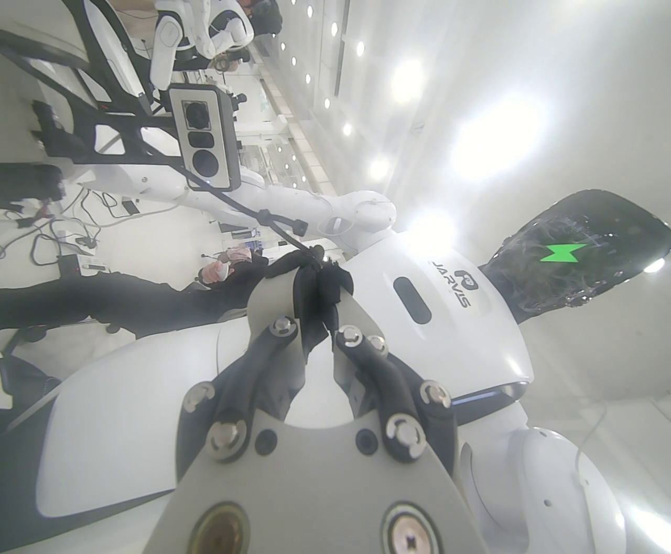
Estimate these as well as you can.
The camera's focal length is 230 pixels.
> What's the camera depth reading for the spot at x=556, y=212?
Its depth is about 39.1 cm.
> Which sits in front relative to the camera, the spot at x=538, y=254 or the spot at x=402, y=71?
the spot at x=538, y=254
> Estimate depth: the spot at x=478, y=341.
It's roughly 27.9 cm from the lens.
> Depth to the spot at x=488, y=424, please.
Estimated at 31.0 cm.
> Which sits further from the lens, the spot at x=52, y=107 or the spot at x=106, y=370?
The spot at x=106, y=370 is the farther one.
